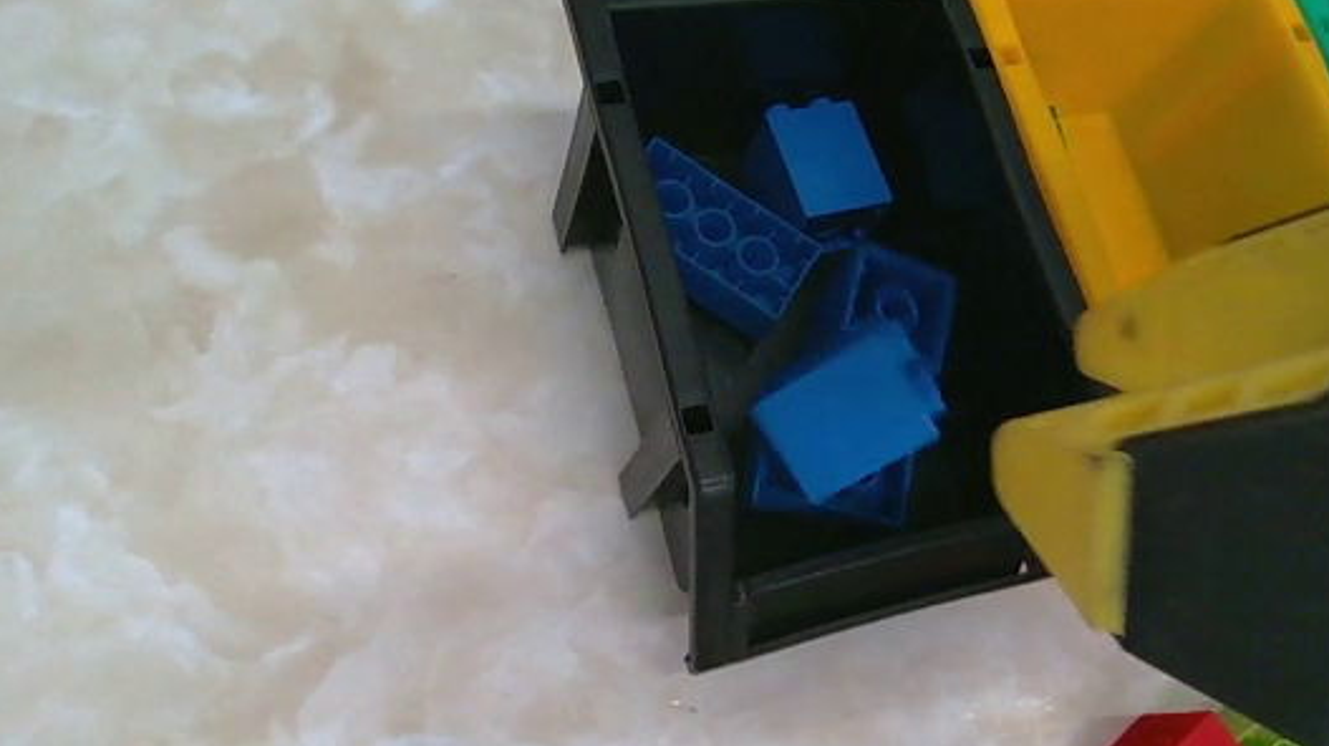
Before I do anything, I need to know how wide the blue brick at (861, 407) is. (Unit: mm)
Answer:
44 mm
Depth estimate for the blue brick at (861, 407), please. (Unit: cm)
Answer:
25.7 cm
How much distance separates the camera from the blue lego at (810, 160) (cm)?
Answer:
31.4 cm
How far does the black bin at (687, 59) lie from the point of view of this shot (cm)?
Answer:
28.7 cm
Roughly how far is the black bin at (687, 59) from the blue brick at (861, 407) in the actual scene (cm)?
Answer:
11.6 cm
